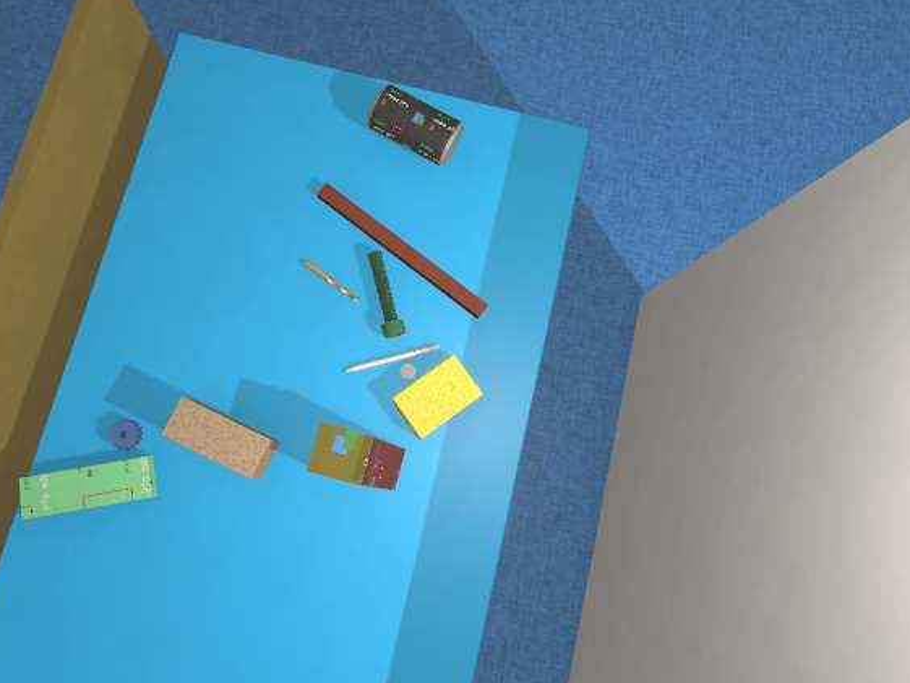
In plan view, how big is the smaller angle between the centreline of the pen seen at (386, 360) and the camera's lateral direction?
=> 15 degrees
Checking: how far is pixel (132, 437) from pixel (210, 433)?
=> 5.1 inches
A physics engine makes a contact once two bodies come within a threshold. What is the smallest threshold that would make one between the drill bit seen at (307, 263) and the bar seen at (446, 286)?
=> 3.0 inches
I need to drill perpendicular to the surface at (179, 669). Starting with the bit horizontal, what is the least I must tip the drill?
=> 90 degrees
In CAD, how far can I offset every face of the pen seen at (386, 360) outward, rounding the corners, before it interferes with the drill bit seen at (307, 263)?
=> 3.3 inches
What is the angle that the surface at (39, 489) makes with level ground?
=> 0 degrees
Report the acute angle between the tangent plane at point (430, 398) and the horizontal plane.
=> 0 degrees
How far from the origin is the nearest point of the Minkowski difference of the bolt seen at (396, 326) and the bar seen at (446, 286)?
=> 0.4 inches
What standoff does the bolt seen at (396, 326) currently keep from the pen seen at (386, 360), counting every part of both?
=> 1.0 inches
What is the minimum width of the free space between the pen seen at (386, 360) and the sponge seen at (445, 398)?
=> 0.7 inches
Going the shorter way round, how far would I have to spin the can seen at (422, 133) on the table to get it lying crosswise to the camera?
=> 29 degrees
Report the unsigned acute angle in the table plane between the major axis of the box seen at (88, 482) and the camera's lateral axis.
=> 10 degrees
